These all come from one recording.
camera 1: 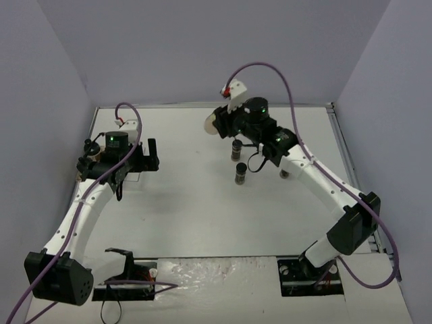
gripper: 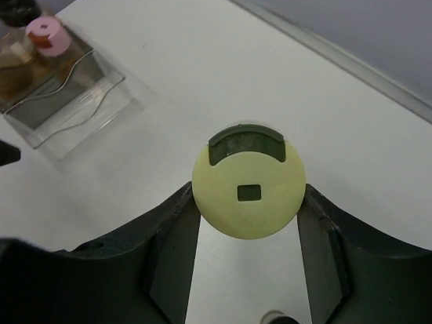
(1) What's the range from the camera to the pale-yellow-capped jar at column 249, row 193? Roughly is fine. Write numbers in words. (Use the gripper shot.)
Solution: thirteen centimetres
